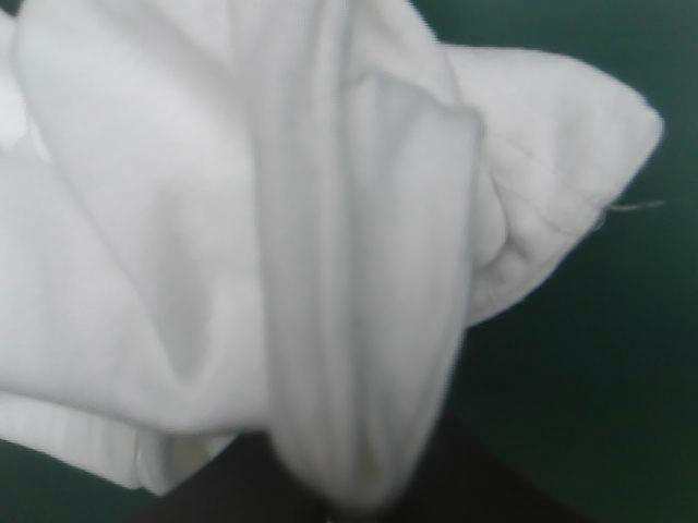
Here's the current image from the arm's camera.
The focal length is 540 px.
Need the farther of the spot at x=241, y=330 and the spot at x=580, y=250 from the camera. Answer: The spot at x=580, y=250.
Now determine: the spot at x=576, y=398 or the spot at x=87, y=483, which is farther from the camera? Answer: The spot at x=87, y=483.
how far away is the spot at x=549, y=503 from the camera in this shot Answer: 63 mm.
